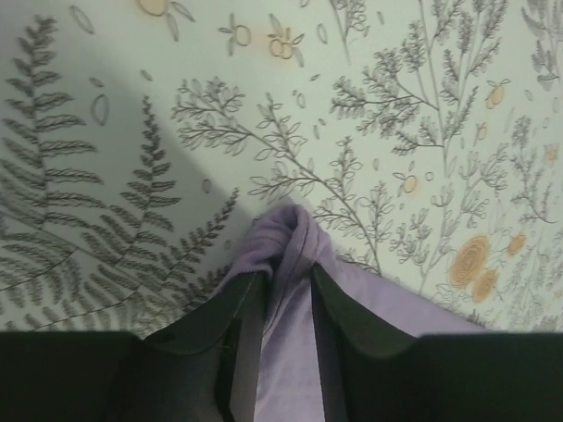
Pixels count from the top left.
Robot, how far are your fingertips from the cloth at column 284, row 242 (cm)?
1.3 cm.

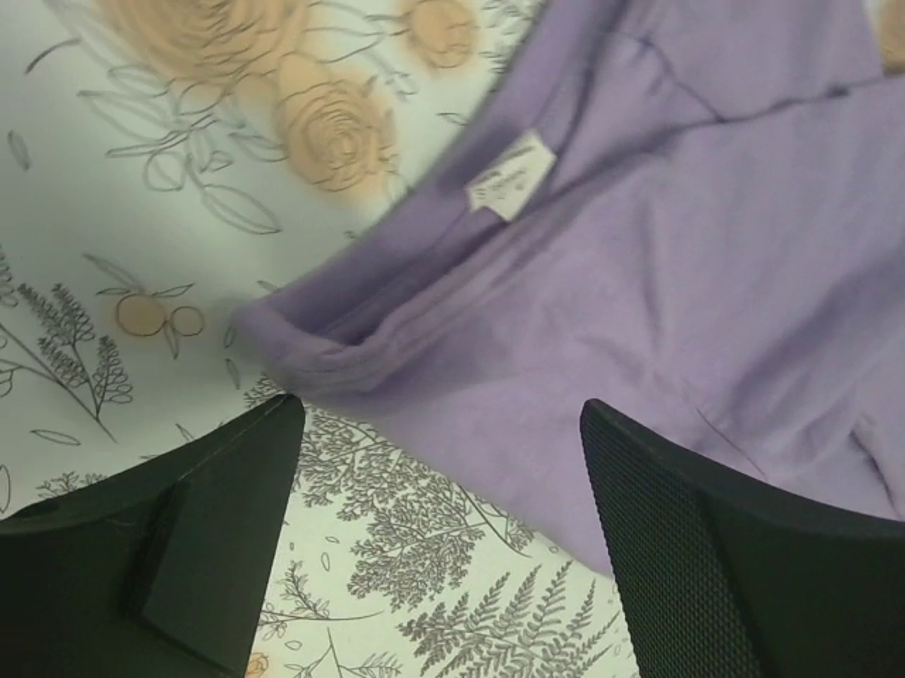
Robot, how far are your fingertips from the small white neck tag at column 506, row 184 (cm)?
7.3 cm.

